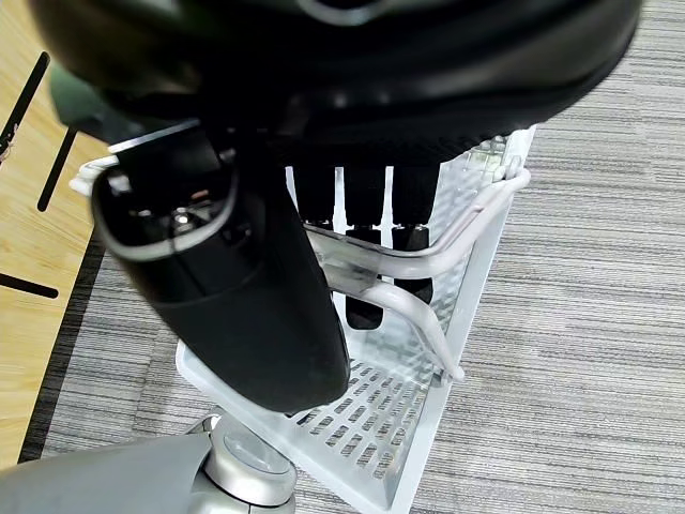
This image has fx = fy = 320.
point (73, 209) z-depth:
60 cm
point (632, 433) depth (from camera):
52 cm
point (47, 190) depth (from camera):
54 cm
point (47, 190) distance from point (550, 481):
95 cm
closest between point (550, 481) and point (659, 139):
point (550, 481)
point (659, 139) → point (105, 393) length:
127 cm
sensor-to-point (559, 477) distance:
51 cm
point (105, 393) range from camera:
62 cm
